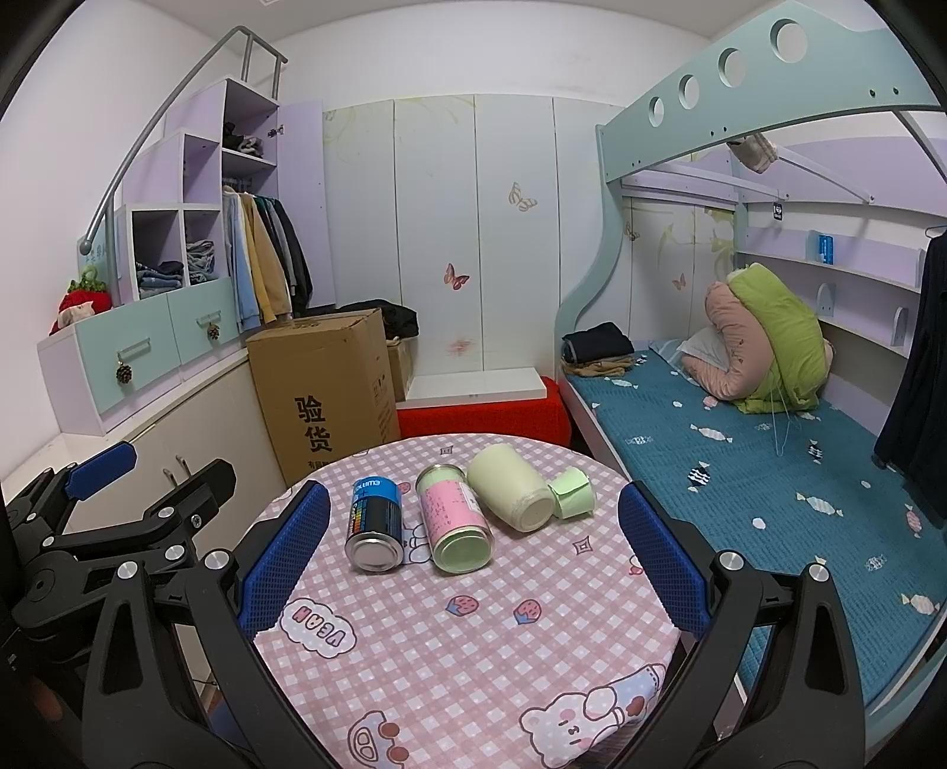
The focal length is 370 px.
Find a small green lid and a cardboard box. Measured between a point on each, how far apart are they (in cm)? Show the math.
Small green lid: pixel (461, 551), depth ~ 35.0 cm
Cardboard box: pixel (399, 354), depth ~ 156.9 cm
Gap across the image ~ 43.1 cm
Depth gap = 156.9 - 35.0 = 121.9 cm
Distance = sqrt(gap across the image**2 + depth gap**2) = sqrt(43.1**2 + 121.9**2) = 129.3 cm
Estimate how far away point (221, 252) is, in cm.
108.5
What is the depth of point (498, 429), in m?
1.584
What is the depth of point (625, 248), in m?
1.674
